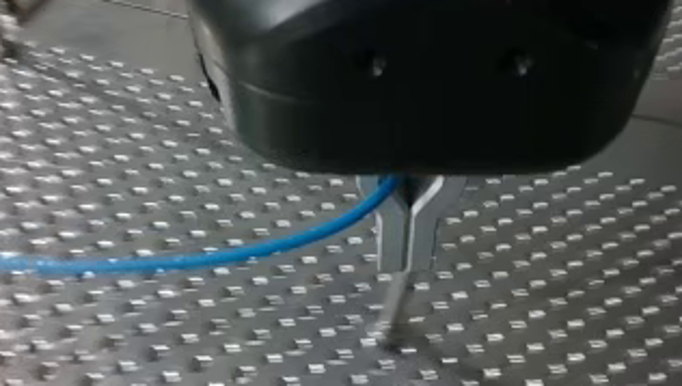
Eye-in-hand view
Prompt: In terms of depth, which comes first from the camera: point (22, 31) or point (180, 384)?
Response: point (180, 384)

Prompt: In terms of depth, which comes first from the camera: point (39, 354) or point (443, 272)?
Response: point (39, 354)

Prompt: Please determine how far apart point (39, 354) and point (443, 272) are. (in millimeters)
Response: about 195 mm

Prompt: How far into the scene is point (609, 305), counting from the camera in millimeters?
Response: about 344 mm

